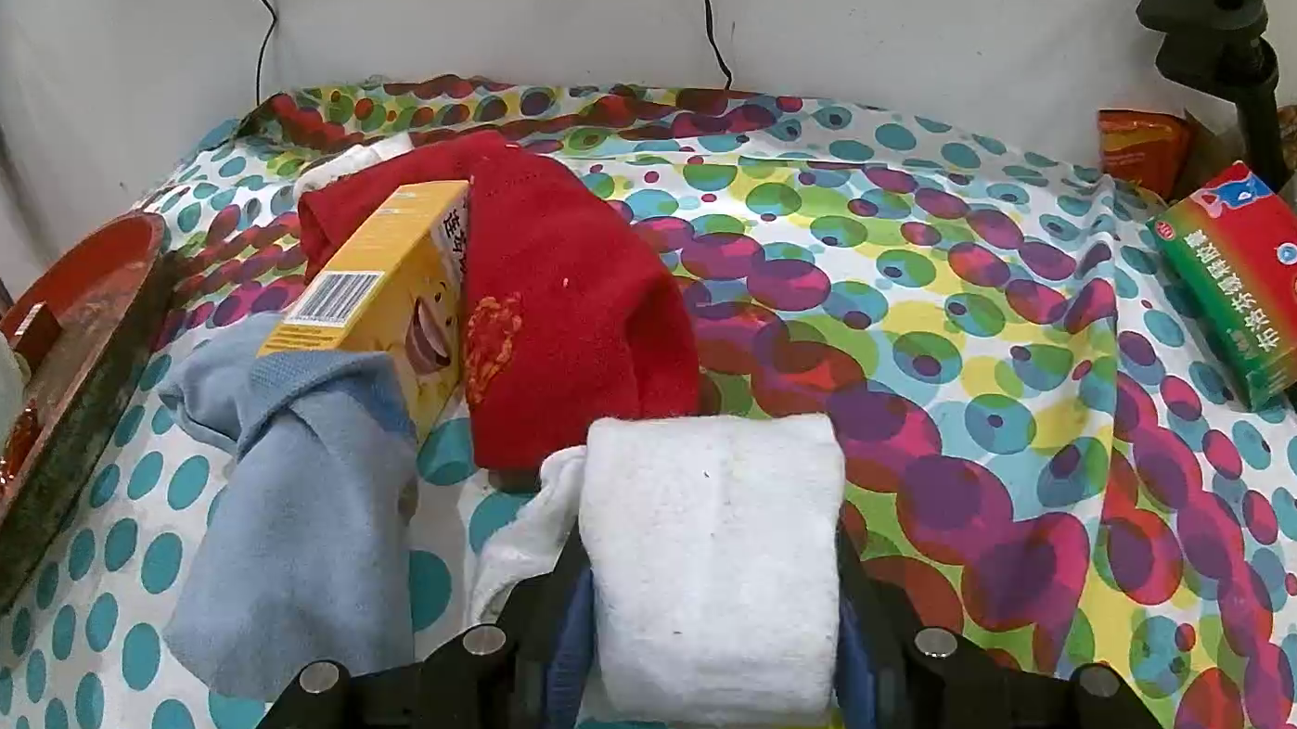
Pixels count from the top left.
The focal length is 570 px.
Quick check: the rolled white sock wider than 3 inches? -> no
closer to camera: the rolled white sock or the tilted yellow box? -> It looks like the rolled white sock is nearer.
